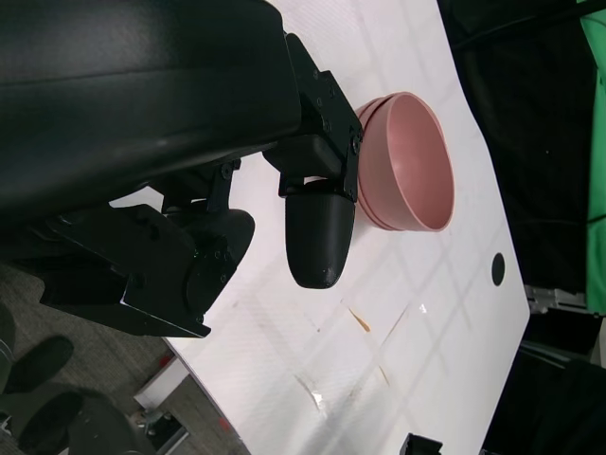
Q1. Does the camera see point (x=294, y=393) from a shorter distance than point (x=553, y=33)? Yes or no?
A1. Yes.

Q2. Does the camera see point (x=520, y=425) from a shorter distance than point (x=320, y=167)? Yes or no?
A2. No.

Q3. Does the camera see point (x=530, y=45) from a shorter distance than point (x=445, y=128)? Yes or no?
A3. No.

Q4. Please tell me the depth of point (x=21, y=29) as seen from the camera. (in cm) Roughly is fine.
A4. 5 cm.

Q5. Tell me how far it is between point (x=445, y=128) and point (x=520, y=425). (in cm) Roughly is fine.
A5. 71 cm.

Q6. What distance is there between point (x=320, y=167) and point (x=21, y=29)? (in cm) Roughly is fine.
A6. 9 cm.

